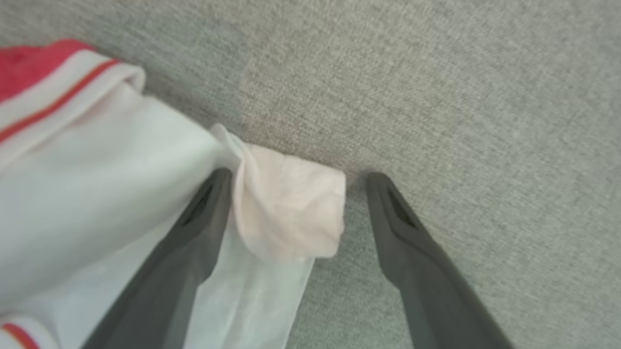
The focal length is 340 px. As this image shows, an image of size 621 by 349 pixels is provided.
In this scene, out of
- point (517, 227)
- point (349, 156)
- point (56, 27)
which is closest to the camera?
point (56, 27)

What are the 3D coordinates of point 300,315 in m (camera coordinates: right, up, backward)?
(-0.003, -0.045, -0.111)

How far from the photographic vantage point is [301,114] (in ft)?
0.301

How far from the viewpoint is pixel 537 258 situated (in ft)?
0.435

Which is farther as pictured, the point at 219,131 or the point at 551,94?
the point at 551,94

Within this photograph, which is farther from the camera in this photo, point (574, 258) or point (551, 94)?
point (574, 258)

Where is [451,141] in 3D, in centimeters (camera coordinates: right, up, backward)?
(4.4, 1.0, -10.7)

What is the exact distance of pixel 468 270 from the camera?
0.124 metres

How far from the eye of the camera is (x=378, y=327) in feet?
0.399

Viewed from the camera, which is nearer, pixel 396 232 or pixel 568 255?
pixel 396 232

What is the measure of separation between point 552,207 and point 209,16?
132mm

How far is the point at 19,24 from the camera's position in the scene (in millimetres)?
68

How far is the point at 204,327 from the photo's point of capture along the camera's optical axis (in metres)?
0.104

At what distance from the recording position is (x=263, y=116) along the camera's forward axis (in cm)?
8.9

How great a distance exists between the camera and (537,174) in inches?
4.75

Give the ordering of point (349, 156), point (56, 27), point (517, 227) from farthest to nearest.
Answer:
1. point (517, 227)
2. point (349, 156)
3. point (56, 27)

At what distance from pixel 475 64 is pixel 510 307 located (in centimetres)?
9.4

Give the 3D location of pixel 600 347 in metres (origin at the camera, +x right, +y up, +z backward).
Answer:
(0.133, -0.080, -0.164)

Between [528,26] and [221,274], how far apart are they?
11.9 centimetres

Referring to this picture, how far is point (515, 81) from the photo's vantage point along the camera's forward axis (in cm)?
10.8

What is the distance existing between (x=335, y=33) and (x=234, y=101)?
3.2cm

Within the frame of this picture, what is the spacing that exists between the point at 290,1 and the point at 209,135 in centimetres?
4.0
